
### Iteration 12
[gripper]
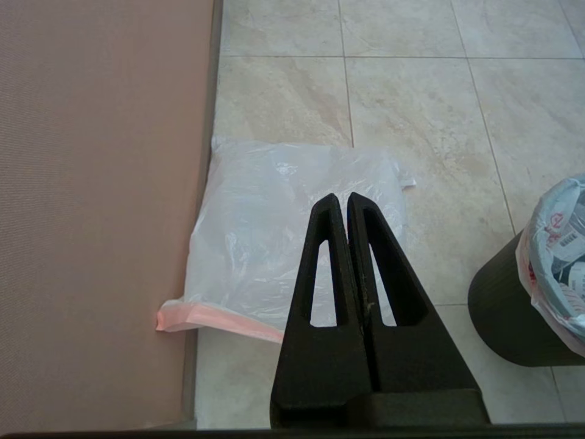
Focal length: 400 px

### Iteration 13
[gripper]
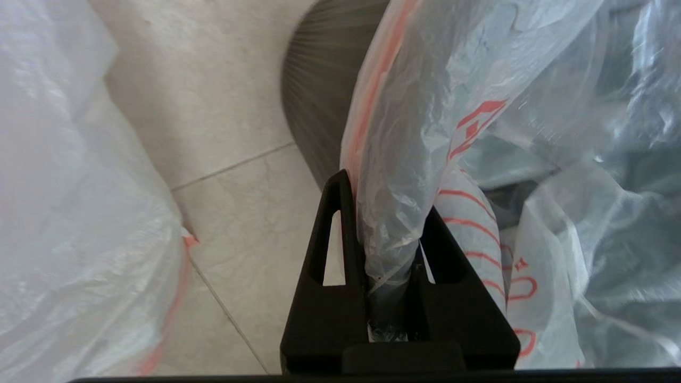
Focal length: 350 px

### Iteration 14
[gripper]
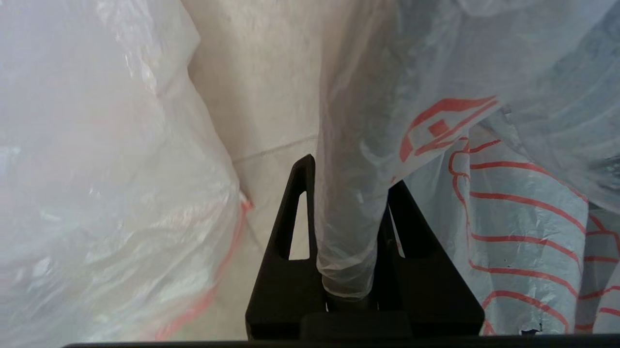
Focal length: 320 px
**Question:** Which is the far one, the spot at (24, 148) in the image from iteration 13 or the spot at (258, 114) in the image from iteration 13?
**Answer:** The spot at (258, 114) in the image from iteration 13 sits farther back.

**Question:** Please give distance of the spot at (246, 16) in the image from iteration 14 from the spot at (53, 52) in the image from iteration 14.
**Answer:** About 170mm apart.

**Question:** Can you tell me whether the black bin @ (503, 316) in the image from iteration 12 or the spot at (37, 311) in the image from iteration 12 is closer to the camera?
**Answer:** The spot at (37, 311) in the image from iteration 12.

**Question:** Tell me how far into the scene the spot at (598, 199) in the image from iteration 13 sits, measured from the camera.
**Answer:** It's roughly 203mm from the lens.

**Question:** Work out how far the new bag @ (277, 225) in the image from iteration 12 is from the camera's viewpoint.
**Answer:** I'd say 641mm.

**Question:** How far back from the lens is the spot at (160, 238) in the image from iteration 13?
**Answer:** 258mm, roughly.

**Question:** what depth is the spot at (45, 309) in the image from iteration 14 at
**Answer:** It's roughly 273mm from the lens.

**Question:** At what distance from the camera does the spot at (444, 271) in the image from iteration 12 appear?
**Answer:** 743mm or so.

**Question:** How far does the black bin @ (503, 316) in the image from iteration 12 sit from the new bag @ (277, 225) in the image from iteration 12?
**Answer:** Roughly 379mm in a straight line.

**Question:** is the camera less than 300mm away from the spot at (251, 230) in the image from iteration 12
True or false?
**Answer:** false

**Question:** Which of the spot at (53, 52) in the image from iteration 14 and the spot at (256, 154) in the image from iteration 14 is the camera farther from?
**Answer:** The spot at (256, 154) in the image from iteration 14 sits farther back.

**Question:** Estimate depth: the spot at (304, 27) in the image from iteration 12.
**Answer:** Estimated at 1033mm.

